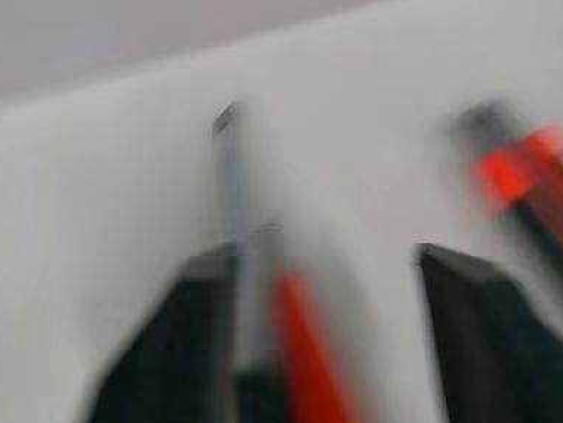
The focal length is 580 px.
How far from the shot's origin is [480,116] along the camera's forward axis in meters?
0.191

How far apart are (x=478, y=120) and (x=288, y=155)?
64 mm

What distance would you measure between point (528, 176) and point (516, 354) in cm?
12.1

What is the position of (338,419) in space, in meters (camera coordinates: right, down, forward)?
(0.014, 0.051, 0.140)

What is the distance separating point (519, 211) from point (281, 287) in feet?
0.251

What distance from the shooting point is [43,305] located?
156 millimetres

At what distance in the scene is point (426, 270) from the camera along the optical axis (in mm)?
109

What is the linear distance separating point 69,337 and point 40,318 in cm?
1.0

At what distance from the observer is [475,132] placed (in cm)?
18.9

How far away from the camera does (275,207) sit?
0.569 ft

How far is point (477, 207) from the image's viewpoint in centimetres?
17.7

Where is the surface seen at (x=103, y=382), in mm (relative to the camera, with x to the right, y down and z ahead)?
(-22, 21, 71)

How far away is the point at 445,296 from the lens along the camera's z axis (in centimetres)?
9.4

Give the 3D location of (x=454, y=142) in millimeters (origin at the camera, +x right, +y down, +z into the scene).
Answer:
(56, -22, 188)

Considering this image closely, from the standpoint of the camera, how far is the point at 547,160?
179 mm

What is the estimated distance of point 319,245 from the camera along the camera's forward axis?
0.168m

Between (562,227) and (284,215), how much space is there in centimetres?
8.2
